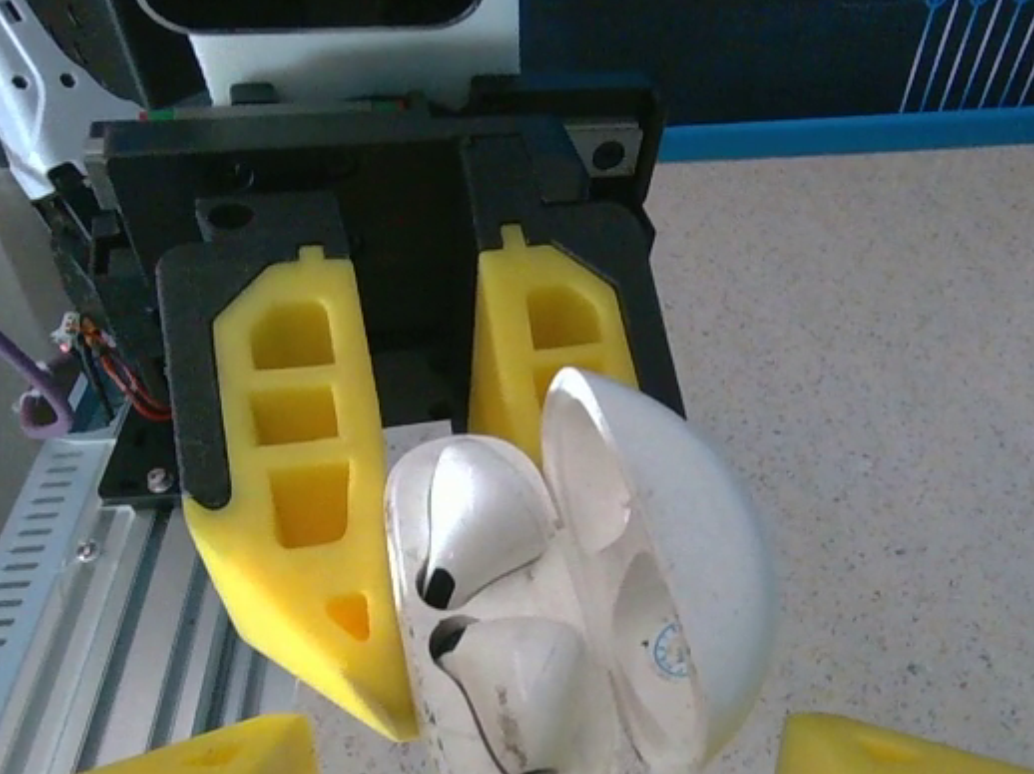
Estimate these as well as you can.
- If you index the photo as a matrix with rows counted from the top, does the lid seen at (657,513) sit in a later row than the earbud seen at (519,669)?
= no
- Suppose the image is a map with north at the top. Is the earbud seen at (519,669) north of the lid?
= no
